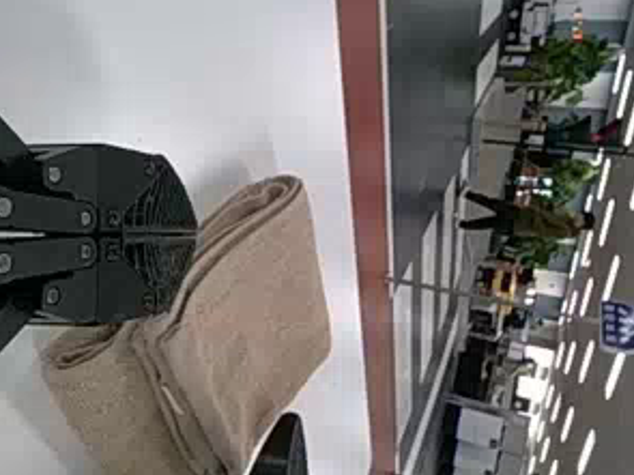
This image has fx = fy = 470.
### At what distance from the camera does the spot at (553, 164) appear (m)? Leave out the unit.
11.503

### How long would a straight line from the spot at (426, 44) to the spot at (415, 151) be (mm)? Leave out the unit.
880

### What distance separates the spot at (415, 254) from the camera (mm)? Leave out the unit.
4473

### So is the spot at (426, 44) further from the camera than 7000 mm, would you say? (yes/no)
No

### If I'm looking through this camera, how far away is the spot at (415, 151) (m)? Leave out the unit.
3.959

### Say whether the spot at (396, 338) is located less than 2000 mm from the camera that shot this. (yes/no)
No

